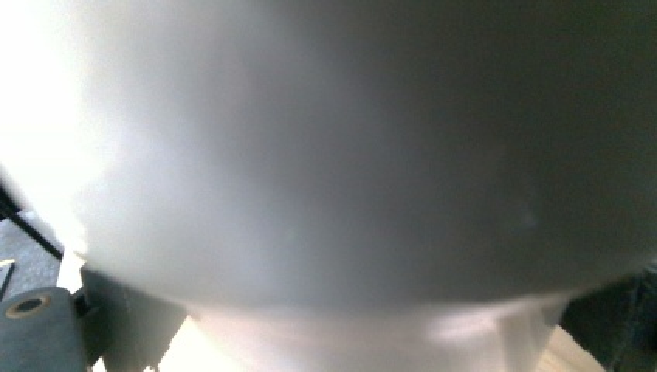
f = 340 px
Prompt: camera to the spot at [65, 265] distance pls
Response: approximately 9.5 inches

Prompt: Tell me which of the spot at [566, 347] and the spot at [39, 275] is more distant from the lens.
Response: the spot at [39, 275]

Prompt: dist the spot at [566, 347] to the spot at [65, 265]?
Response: approximately 12.3 inches

